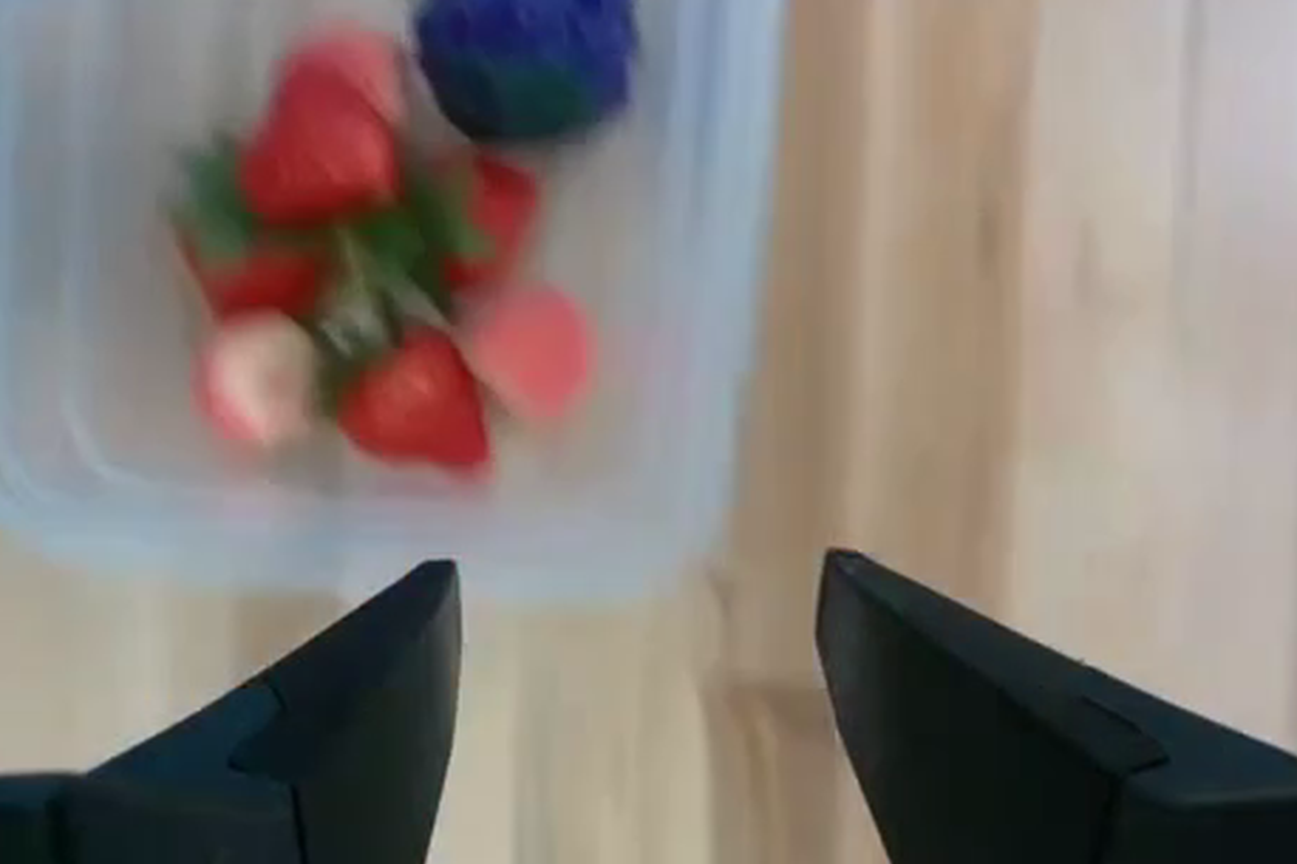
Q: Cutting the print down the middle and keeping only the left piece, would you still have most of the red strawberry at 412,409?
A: Yes.
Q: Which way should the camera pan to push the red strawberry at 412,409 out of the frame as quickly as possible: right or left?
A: Right.
